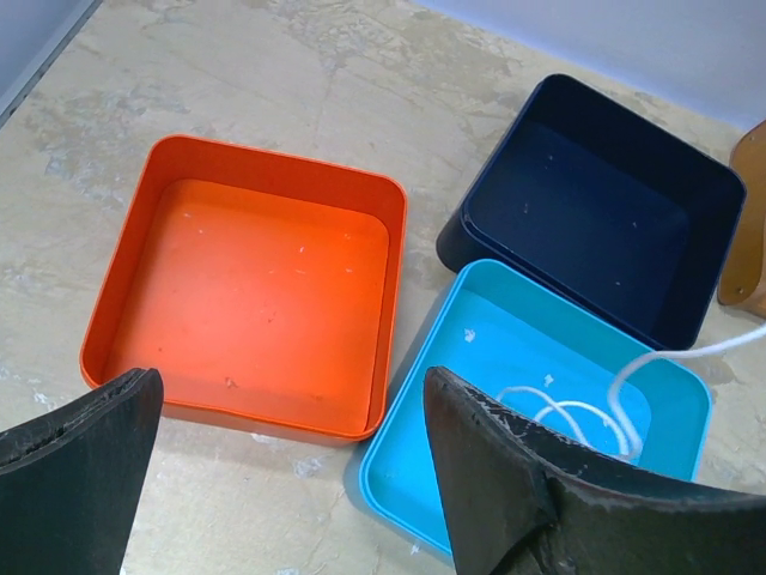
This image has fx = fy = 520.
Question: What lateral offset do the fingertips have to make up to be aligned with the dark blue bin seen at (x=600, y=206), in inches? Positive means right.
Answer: 10.1

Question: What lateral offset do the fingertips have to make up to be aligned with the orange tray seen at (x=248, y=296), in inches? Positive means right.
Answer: -1.7

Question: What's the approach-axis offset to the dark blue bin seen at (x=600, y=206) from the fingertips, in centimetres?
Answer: 27.7

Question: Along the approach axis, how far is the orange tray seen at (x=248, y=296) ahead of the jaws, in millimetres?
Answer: 173

